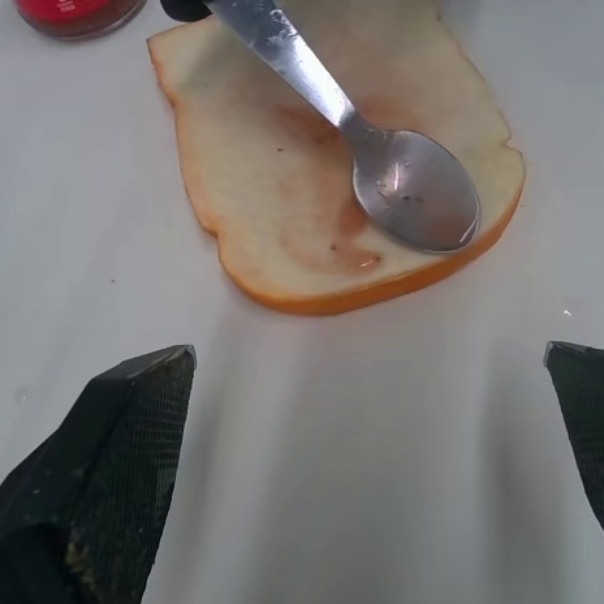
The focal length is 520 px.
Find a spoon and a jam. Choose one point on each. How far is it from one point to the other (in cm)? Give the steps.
Spoon: at (414, 189), depth: about 14.7 cm
Jam: at (70, 20), depth: about 20.4 cm
Offset across the image: about 15.3 cm
Depth offset = 20.4 - 14.7 = 5.7 cm
Distance = sqrt(offset across the image^2 + depth offset^2) = sqrt(15.3^2 + 5.7^2) = 16.3 cm
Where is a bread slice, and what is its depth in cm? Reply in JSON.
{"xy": [267, 168], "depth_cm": 16.1}
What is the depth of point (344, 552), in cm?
12.4
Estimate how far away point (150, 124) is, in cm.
19.0
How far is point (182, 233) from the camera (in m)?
0.168
